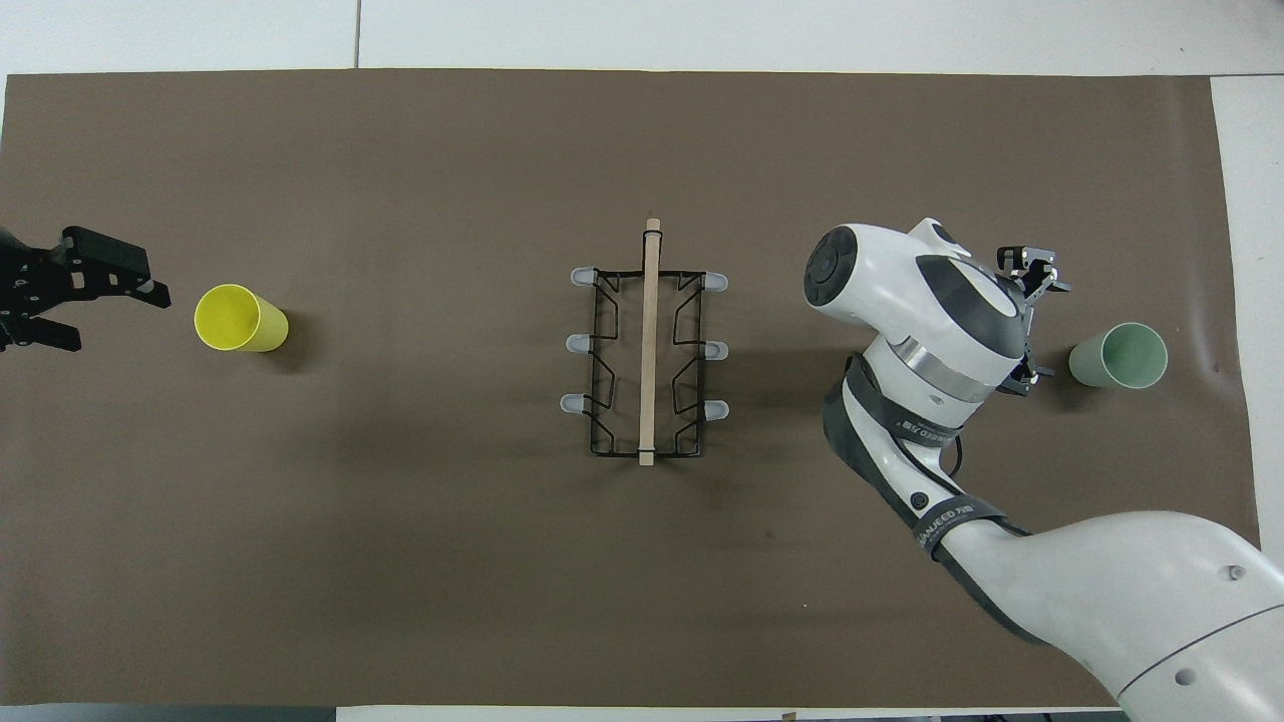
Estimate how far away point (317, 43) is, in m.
0.910
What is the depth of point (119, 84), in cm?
91.2
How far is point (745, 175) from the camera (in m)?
0.886
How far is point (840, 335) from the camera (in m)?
0.858
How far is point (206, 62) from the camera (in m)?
0.913
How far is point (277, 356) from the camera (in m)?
0.852
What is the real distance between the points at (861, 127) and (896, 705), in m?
0.713
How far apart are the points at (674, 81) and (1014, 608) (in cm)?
72.1
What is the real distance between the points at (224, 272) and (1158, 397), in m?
1.180
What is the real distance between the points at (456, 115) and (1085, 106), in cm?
81.7
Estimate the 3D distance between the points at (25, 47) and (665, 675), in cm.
116.3
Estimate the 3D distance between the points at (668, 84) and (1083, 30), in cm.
56.2
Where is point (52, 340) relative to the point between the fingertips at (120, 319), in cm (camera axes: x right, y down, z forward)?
-4.1, 1.9, -2.0
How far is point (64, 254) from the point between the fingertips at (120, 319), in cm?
11.4
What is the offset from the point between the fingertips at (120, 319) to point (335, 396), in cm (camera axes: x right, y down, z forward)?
7.1, 8.0, 25.5
